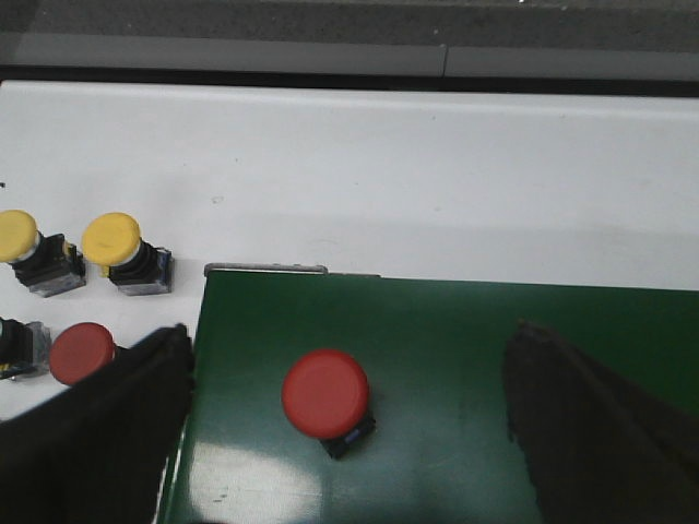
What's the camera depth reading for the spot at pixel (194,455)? Approx. 29.5 cm.
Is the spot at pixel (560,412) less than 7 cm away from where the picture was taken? No.
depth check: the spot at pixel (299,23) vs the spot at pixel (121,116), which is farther The spot at pixel (121,116).
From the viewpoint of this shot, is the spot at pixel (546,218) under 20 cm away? No.
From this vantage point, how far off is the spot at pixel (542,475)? Approx. 10.4 cm.
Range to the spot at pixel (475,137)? Approx. 45.4 cm.
